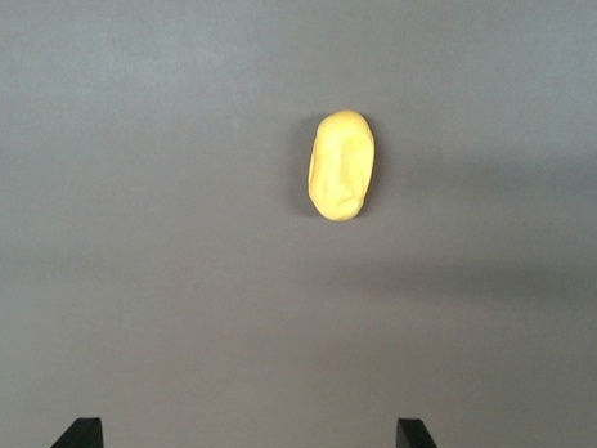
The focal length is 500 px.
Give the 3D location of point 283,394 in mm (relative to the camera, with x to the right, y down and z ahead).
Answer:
(-16, 182, 519)

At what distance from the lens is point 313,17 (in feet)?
1.440

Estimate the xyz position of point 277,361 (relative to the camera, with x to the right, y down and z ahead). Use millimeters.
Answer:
(-22, 143, 511)

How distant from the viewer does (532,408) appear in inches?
19.76

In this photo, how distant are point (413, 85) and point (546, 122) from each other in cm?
11.9

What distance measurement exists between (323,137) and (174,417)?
0.351 meters

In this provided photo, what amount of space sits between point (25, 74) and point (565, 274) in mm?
539

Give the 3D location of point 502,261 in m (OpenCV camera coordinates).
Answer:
(0.191, 0.036, 0.472)

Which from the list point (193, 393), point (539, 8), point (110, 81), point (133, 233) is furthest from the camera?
point (193, 393)

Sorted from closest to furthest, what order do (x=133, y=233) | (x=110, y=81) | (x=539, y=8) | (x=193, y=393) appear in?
1. (x=539, y=8)
2. (x=110, y=81)
3. (x=133, y=233)
4. (x=193, y=393)

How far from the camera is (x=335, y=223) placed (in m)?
0.476

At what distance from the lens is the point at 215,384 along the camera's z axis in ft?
1.717

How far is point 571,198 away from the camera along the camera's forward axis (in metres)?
0.455

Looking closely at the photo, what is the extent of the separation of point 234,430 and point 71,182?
314 mm

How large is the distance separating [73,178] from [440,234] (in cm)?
35.7

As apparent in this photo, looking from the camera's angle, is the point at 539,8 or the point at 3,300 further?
the point at 3,300

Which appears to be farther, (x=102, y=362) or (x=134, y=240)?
(x=102, y=362)

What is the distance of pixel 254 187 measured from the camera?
474 millimetres

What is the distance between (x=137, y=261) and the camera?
0.499 metres

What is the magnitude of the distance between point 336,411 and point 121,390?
0.781ft

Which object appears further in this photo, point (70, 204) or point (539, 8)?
point (70, 204)

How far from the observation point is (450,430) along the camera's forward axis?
0.514 metres

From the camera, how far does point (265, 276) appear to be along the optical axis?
492 mm
